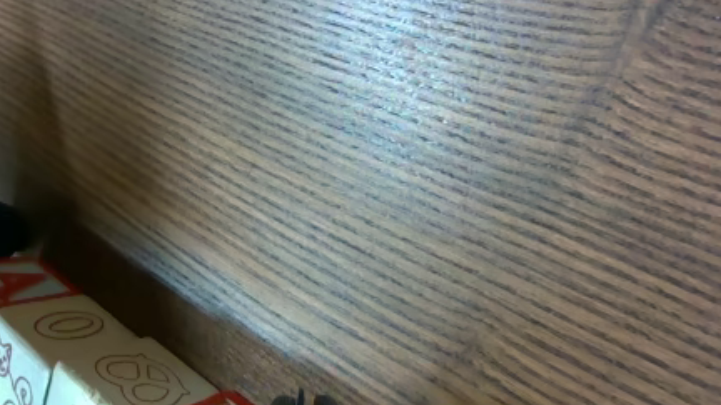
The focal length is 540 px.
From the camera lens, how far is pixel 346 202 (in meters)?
0.117

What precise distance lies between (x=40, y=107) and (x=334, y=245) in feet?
0.389

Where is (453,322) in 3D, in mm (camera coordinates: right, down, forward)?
(18, 23, 107)

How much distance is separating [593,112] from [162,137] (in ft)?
0.340

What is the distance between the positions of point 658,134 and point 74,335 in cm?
13.8

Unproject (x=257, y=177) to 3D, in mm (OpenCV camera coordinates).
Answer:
(-25, -6, 128)

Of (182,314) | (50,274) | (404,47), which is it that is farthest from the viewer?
(50,274)

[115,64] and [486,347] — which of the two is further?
[115,64]

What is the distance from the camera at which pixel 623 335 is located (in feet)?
0.308

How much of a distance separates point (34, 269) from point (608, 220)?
0.160 meters

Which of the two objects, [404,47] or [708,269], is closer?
[708,269]

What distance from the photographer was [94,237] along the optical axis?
0.157 meters

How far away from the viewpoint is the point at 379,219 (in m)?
0.113

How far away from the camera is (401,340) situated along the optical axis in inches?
4.40

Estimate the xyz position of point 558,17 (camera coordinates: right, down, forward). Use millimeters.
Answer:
(34, -32, 98)

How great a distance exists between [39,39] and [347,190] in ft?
0.412

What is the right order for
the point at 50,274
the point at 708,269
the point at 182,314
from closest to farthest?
the point at 708,269 → the point at 182,314 → the point at 50,274

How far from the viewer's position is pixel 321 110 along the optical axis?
12.0cm

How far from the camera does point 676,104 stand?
90 millimetres

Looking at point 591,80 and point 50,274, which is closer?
point 591,80

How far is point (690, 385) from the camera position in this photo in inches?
3.54

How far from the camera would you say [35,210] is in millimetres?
171
